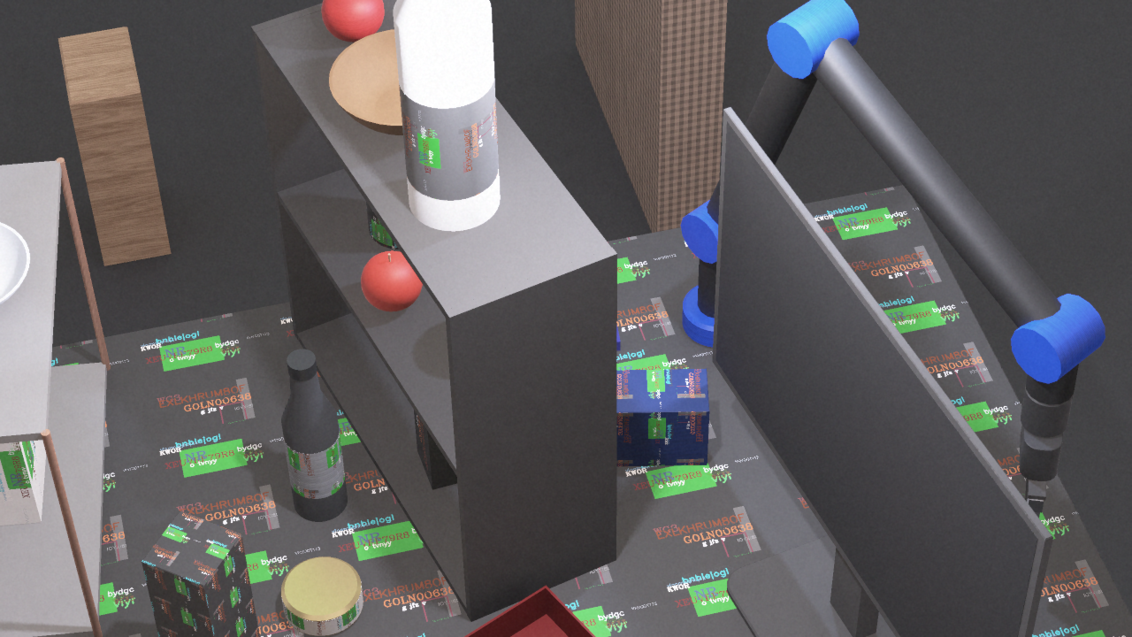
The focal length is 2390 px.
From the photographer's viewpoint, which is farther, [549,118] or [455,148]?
[549,118]

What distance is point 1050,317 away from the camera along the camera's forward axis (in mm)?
2336

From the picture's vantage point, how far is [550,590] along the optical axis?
250.1 centimetres

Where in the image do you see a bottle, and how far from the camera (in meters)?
(312, 443), 2.536 meters

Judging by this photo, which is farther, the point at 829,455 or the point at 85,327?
the point at 85,327

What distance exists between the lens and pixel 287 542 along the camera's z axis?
261.1cm

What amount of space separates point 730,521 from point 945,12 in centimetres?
208.5

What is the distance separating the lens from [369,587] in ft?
8.425

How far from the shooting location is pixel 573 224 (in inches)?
89.78

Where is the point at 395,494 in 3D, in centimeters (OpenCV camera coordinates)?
(-18.8, 19.4, 264.5)

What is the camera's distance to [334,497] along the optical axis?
102.85 inches

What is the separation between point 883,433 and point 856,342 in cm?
8.8

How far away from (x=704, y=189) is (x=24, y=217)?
1.689 meters

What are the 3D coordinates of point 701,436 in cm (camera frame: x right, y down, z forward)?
(15.0, 13.1, 264.3)

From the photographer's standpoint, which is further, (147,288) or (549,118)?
(549,118)

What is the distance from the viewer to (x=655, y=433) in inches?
103.90

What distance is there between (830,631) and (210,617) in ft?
2.123

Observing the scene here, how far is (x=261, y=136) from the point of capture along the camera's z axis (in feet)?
13.985
